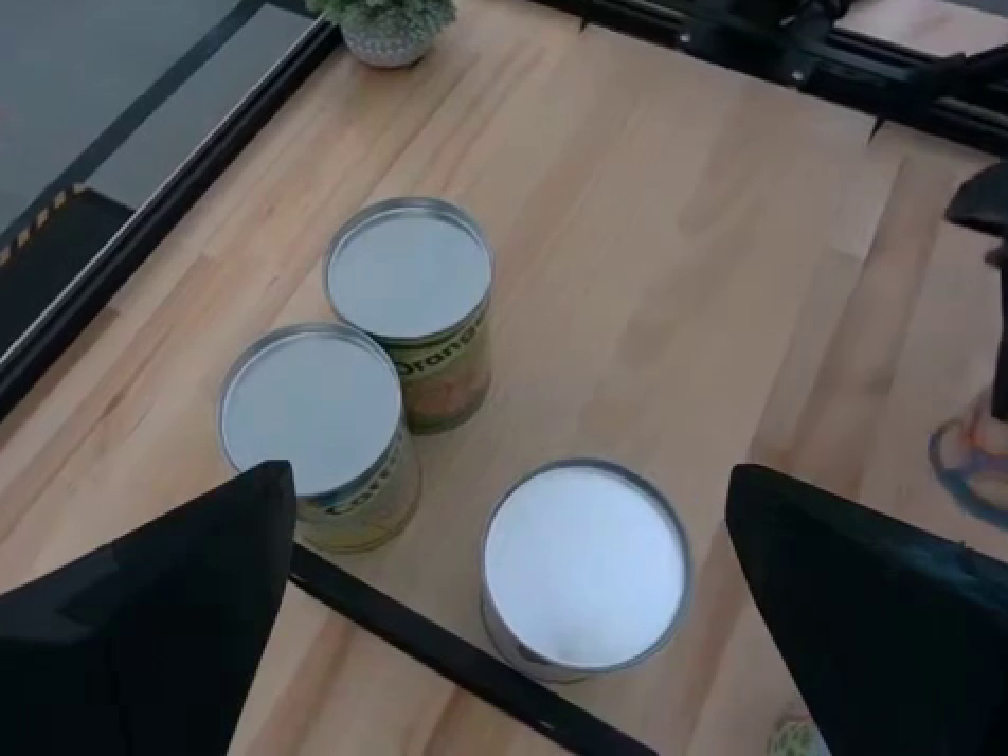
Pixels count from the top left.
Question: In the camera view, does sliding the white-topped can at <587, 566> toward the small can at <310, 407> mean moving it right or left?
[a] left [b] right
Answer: a

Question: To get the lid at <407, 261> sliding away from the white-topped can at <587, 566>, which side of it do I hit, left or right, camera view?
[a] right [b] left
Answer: a

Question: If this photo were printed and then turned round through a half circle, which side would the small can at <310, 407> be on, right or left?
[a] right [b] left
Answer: a

